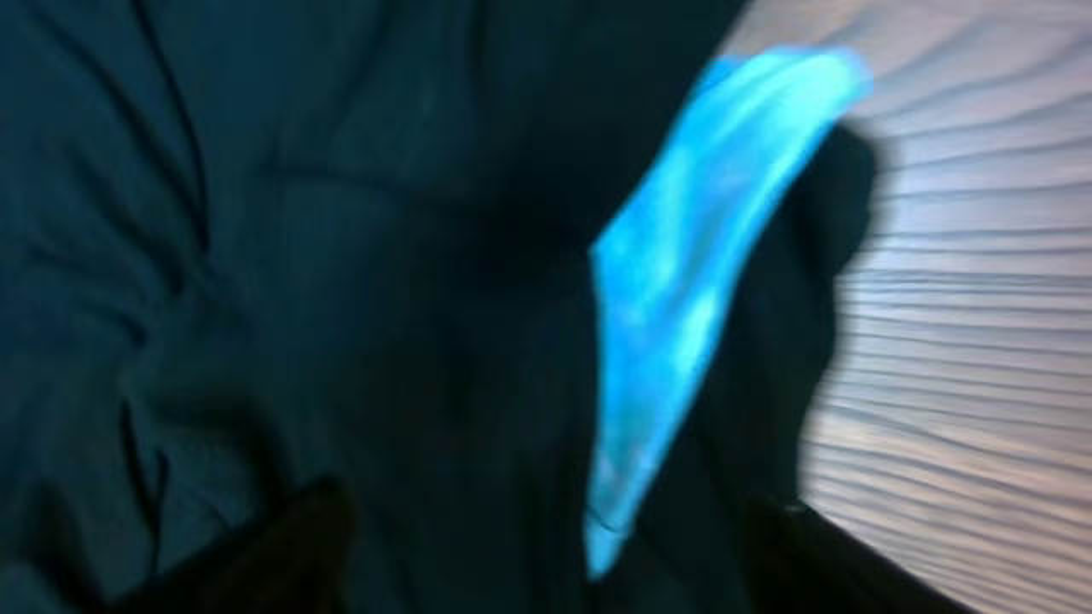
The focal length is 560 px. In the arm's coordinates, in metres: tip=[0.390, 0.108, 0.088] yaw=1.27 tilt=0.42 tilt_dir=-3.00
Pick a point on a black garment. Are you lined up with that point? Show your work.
Black garment: at (319, 178)
Where the gripper would land: (591, 398)
Offset right in the image ~ -0.089 m
Offset up in the image ~ 0.069 m
Image right, in the arm's axes = (cos(yaw), sin(yaw)) = (cos(1.27), sin(1.27)) = (0.296, 0.955)
Image up, in the arm's axes = (-sin(yaw), cos(yaw)) = (-0.955, 0.296)
Move = offset right * image right + offset up * image up = -0.089 * (0.296, 0.955) + 0.069 * (-0.955, 0.296) = (-0.092, -0.065) m
New position = tip + move = (0.390, 0.108) + (-0.092, -0.065) = (0.298, 0.043) m
Distance to move = sqrt((-0.092)**2 + (-0.065)**2) = 0.113 m
Lined up (within 0.02 m)? 0.113 >= 0.02, so no
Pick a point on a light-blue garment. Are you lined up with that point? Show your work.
Light-blue garment: at (768, 104)
Where the gripper would land: (591, 398)
Offset right in the image ~ 0.047 m
Offset up in the image ~ 0.085 m
Image right, in the arm's axes = (cos(yaw), sin(yaw)) = (cos(1.27), sin(1.27)) = (0.296, 0.955)
Image up, in the arm's axes = (-sin(yaw), cos(yaw)) = (-0.955, 0.296)
Move = offset right * image right + offset up * image up = 0.047 * (0.296, 0.955) + 0.085 * (-0.955, 0.296) = (-0.067, 0.070) m
New position = tip + move = (0.390, 0.108) + (-0.067, 0.070) = (0.323, 0.178) m
Distance to move = sqrt((-0.067)**2 + 0.070**2) = 0.097 m
Lined up (within 0.02 m)? 0.097 >= 0.02, so no
